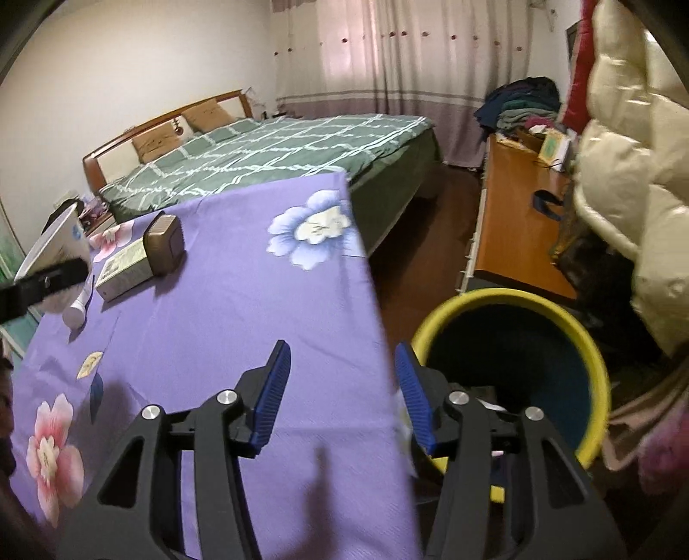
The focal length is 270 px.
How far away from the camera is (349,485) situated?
0.11m

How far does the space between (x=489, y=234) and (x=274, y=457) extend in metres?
0.62

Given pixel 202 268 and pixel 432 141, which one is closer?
pixel 202 268

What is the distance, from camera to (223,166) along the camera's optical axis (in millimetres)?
1241

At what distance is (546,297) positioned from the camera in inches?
16.38

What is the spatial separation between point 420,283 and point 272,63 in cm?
326.1

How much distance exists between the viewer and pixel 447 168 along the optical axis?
2385 mm

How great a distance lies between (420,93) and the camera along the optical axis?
207.4 centimetres

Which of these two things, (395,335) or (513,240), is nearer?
(513,240)

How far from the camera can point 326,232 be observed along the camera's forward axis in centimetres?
28.5

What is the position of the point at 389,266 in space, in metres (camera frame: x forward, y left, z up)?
(1.429, -0.257, 0.084)

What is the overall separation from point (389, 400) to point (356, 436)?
1.17 inches

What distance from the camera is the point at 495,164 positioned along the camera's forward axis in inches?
36.87

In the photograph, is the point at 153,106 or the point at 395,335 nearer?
the point at 395,335

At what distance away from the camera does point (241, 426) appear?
6.4 centimetres

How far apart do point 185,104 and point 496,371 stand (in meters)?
2.99

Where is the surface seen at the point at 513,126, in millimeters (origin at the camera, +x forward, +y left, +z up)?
(1290, -1168, 1055)

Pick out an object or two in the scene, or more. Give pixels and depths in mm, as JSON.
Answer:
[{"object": "purple floral tablecloth", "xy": [224, 302], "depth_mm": 234}, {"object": "small brown box", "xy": [164, 250], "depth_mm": 255}]
